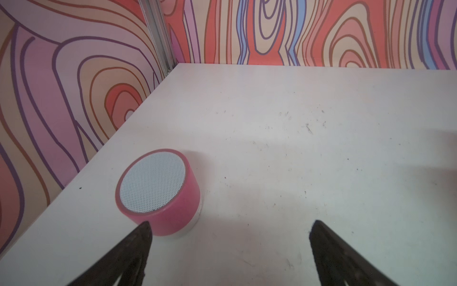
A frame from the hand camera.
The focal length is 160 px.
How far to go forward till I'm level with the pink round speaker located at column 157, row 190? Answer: 3.9 centimeters
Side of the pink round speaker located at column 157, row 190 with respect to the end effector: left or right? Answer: left
